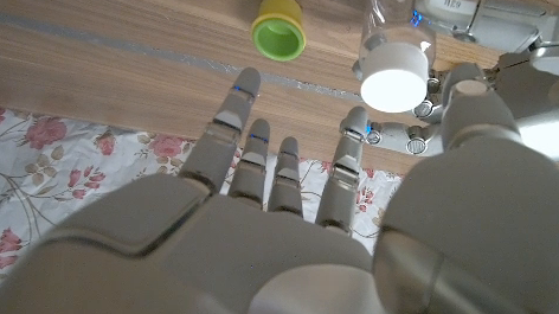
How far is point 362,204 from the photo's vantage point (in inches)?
24.83

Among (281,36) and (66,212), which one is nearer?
(281,36)

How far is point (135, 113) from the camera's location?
1.672 feet

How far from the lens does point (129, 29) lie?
32.7 centimetres

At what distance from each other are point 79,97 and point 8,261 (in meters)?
0.27

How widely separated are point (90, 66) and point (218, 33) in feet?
0.68

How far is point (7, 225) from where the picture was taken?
506mm

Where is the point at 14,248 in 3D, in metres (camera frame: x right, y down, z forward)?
(-0.428, 0.138, 0.500)

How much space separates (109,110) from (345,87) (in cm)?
41.7

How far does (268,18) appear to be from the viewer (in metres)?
0.24

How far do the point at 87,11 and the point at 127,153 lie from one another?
0.32m

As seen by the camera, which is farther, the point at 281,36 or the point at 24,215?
the point at 24,215

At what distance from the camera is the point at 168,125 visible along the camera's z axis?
0.54 metres

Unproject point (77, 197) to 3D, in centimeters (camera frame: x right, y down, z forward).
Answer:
(-36.4, 6.8, 54.2)

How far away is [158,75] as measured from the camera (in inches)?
15.72

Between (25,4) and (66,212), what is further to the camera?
(66,212)

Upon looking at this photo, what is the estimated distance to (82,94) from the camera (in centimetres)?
46.8
